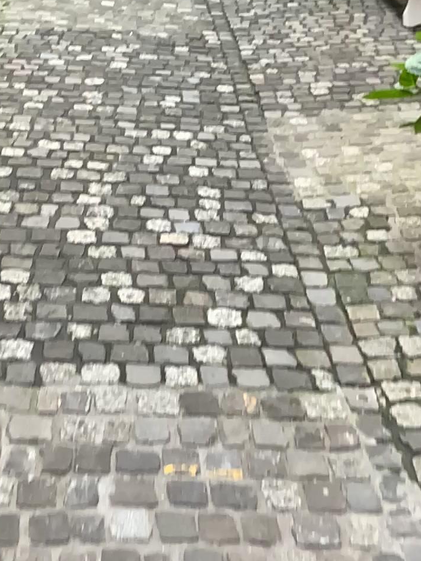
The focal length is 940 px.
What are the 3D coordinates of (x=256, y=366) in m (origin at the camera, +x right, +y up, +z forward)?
(0.12, -0.23, 2.59)

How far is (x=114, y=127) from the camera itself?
164 inches

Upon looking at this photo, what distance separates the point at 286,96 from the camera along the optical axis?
183 inches

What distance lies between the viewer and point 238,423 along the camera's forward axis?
7.69ft

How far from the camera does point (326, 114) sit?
4442 millimetres

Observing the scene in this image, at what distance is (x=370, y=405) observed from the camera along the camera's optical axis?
2458mm

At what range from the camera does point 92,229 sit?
3.26 meters

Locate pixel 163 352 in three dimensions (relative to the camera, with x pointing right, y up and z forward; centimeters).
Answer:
(-13, -20, 260)

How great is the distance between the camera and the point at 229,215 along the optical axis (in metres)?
3.44

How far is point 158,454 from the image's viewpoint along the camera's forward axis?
2.20 meters

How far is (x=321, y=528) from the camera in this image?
6.66 ft

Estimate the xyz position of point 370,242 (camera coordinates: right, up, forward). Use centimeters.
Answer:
(56, 13, 327)
